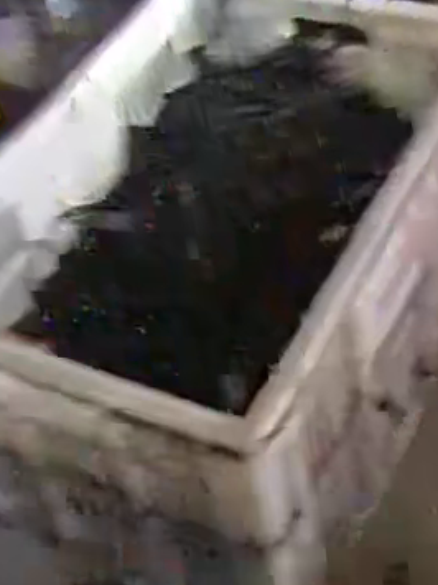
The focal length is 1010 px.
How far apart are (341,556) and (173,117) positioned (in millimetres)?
437

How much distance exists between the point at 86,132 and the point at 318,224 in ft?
0.769

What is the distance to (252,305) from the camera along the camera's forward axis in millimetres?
1009

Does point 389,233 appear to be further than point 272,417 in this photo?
Yes

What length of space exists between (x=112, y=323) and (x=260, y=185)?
0.196 meters

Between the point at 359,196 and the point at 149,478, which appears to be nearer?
the point at 149,478

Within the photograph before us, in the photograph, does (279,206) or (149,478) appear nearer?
(149,478)

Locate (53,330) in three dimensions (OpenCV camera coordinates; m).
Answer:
(-0.157, 0.036, 0.974)

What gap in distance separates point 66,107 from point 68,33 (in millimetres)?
207

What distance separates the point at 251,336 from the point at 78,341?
17.2 cm

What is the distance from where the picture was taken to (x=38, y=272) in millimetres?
951

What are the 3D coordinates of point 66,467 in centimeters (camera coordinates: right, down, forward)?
(-11.7, 13.5, 78.8)

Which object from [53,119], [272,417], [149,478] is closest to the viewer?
[272,417]

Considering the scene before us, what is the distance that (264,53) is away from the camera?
102.8cm

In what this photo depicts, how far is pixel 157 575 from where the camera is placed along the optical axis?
35.51 inches

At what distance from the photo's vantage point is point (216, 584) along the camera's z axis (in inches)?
35.69

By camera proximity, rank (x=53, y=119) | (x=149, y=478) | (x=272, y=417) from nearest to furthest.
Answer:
1. (x=272, y=417)
2. (x=149, y=478)
3. (x=53, y=119)

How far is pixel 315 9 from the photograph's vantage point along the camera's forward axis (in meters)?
0.987

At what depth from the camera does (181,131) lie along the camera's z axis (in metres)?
0.976

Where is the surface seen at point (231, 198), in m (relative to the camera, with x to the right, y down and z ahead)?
(0.012, -0.091, 0.982)

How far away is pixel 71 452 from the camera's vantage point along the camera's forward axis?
770 mm

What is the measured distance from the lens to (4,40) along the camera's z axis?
1114mm

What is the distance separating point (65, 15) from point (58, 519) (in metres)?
0.507
